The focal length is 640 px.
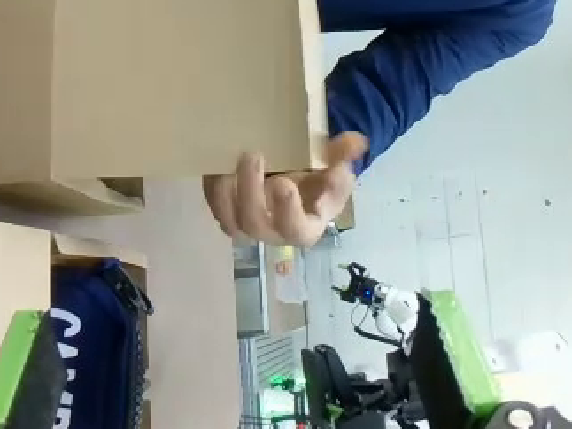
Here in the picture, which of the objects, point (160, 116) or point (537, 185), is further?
point (537, 185)

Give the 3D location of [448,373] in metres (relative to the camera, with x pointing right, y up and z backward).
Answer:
(0.032, -0.032, -0.122)

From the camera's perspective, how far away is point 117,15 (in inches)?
16.56

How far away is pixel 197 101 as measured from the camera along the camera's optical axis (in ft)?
1.369

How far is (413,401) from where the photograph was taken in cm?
74.3

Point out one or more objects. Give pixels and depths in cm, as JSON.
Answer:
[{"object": "lettered navy pouch", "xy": [96, 387], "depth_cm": 45.4}]

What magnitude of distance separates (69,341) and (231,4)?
0.267 meters

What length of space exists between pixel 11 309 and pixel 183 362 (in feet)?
1.871

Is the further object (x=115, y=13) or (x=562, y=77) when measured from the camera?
(x=562, y=77)

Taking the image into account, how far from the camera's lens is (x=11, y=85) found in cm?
41.7

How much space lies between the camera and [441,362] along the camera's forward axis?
12.7 centimetres

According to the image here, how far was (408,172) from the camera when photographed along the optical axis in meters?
3.674

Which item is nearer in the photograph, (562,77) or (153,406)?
(153,406)

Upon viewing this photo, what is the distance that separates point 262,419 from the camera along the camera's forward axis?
210.5 centimetres

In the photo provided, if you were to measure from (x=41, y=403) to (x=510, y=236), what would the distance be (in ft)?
11.931

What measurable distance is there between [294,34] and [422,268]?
327.8 centimetres

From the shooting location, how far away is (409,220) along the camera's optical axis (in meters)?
3.628

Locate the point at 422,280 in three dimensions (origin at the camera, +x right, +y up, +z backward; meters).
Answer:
(0.770, -0.382, -3.561)
